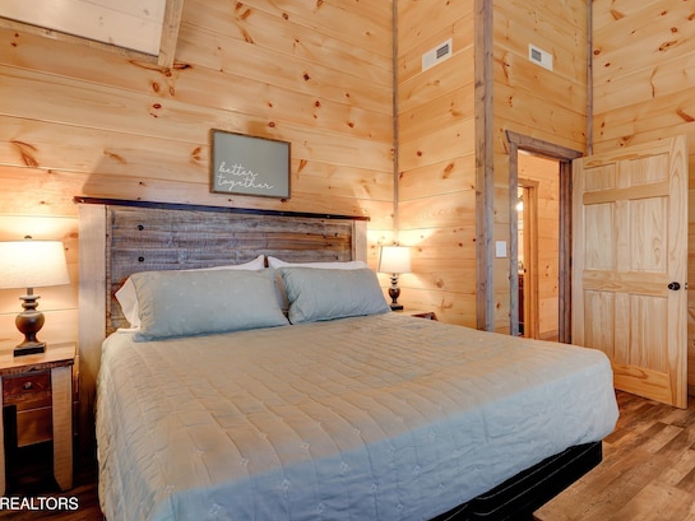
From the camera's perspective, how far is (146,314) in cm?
197

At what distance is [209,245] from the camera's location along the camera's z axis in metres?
2.62

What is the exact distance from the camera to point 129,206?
238cm

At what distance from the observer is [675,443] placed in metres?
2.05

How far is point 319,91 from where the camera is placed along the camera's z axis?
3.14 metres

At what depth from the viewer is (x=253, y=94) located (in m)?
2.85

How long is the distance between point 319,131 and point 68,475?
2.59 m

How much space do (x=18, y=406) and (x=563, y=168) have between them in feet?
13.1

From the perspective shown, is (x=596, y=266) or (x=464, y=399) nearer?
(x=464, y=399)

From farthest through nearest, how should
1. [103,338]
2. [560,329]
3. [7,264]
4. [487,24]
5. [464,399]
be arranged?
[560,329]
[487,24]
[103,338]
[7,264]
[464,399]

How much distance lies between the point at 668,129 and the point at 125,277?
3.98 metres

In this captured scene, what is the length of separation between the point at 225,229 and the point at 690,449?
299cm

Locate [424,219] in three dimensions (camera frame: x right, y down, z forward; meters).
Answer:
(0.65, -0.34, 3.23)

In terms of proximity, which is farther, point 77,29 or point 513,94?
point 513,94

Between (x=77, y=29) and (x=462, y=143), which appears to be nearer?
(x=77, y=29)

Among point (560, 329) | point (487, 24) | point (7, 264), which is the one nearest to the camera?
point (7, 264)

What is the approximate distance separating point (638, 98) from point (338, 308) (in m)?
3.01

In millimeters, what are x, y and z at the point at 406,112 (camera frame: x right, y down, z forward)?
(525, -1308, 3414)

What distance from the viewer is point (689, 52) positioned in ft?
9.02

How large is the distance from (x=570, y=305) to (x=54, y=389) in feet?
11.9

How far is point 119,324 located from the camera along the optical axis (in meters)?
2.32

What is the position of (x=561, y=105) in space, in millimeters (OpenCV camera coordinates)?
(1822, -1321, 3195)

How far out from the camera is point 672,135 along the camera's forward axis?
9.36ft
